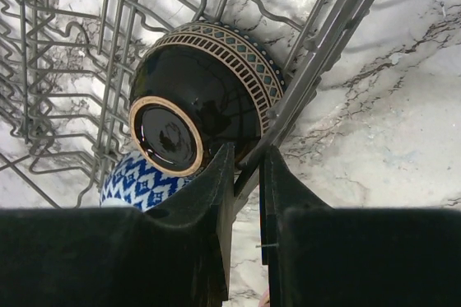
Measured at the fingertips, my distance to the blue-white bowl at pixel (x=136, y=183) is 5.9 inches.
